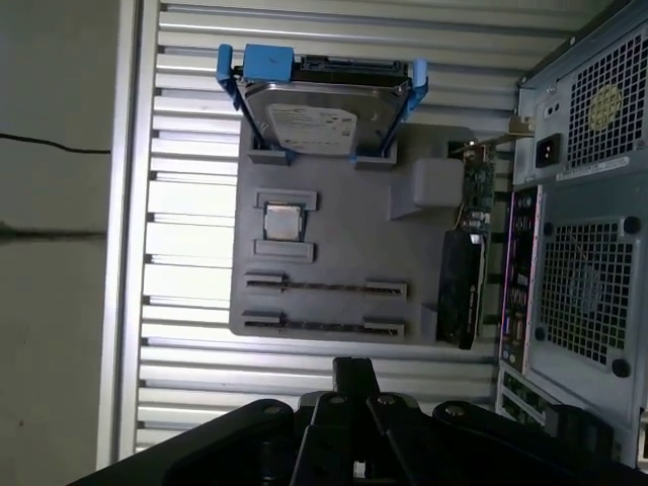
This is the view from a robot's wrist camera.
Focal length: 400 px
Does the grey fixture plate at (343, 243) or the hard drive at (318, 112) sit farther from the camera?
grey fixture plate
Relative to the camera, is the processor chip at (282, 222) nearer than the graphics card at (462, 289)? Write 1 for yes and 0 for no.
0
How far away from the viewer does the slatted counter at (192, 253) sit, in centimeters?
37.7
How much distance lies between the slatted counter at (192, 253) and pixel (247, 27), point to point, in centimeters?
22.0
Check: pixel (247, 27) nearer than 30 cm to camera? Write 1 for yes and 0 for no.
0
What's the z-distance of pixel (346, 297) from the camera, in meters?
0.372
